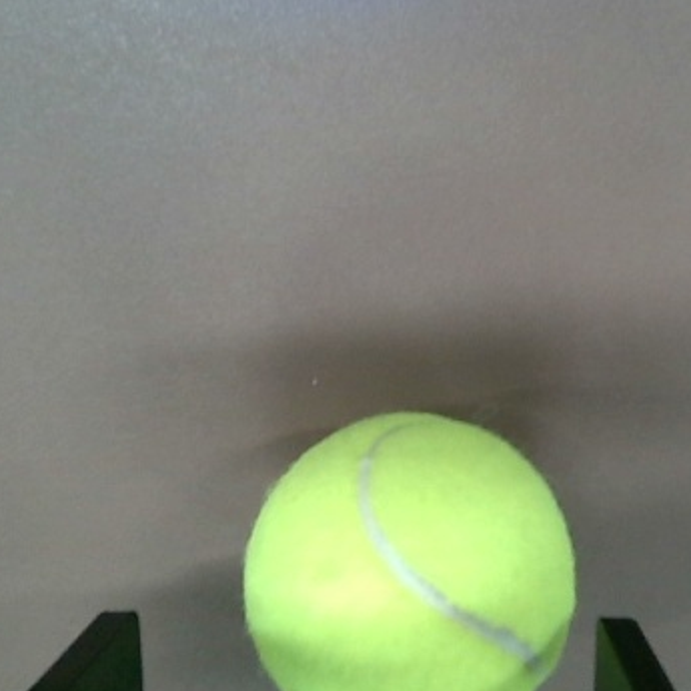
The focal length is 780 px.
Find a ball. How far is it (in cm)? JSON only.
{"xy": [409, 569], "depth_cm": 11.7}
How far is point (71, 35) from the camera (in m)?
0.15
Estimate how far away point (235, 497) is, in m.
0.17
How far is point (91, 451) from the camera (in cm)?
17.0
